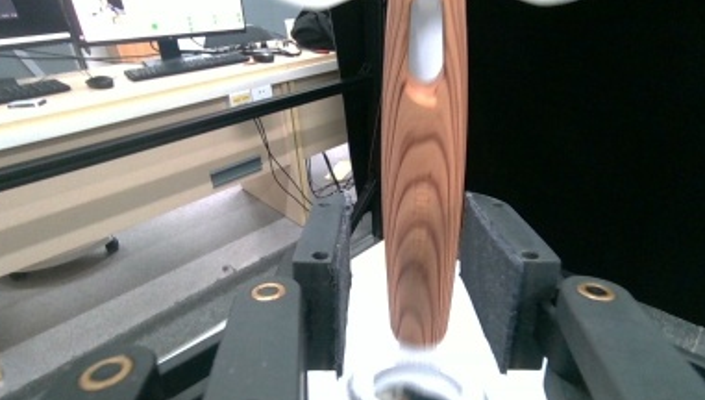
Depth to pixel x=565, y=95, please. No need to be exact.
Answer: Roughly 102 centimeters from the viewpoint.
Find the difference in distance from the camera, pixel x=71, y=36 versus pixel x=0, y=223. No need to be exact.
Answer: About 23 centimeters.
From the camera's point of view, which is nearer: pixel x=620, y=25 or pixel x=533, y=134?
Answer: Should be pixel x=620, y=25.
